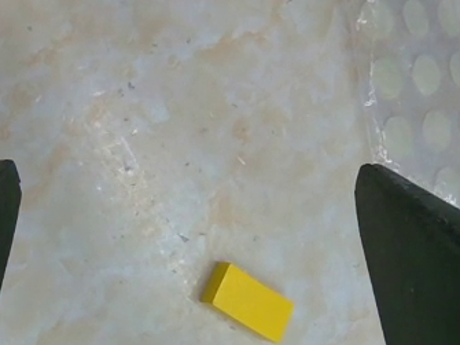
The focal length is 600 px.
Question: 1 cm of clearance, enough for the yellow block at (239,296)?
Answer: no

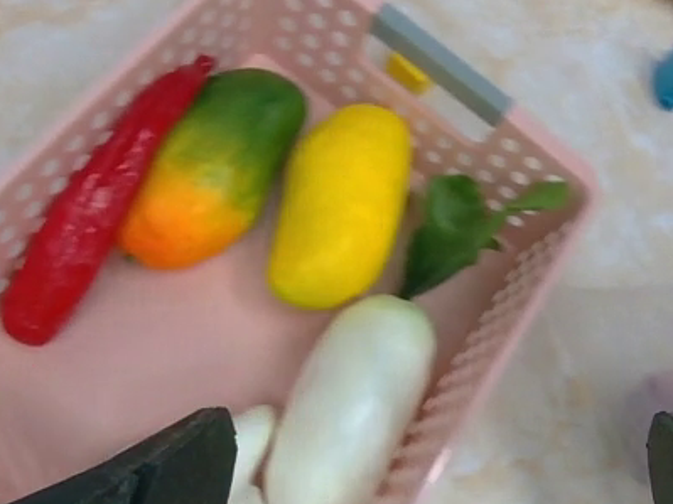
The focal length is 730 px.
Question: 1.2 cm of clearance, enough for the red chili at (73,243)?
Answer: no

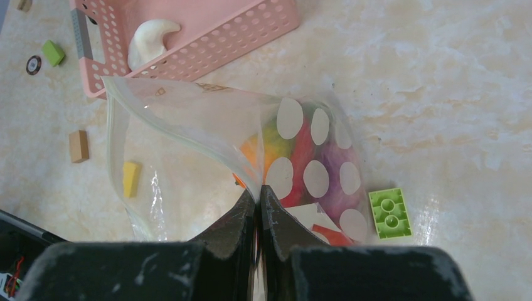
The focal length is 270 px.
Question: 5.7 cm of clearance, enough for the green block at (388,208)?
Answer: yes

